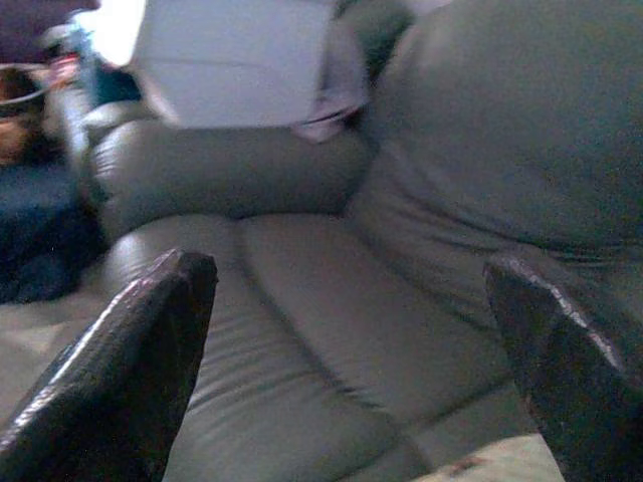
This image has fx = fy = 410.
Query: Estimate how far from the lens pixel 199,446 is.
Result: 435 millimeters
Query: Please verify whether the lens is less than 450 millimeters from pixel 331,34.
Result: no
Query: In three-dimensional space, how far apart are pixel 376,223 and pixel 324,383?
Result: 417 millimeters
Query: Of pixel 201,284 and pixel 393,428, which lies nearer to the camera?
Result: pixel 201,284
